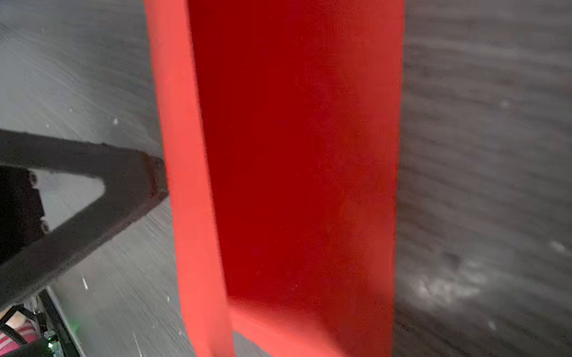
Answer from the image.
### Identify the one closer to the camera: point column 420, row 308 or point column 311, row 349.
Point column 420, row 308.

### Check which of point column 108, row 183 and point column 401, row 213 is farther from the camera.
Point column 108, row 183.

### Depth check: which is nearer the camera, point column 258, row 340 or point column 506, row 324?
Point column 506, row 324.

### Estimate depth: point column 447, row 103. No need to be exact.
73 millimeters.

### How far do you reckon point column 447, row 103 is from point column 401, row 213? No need to be exact.
24 millimeters.

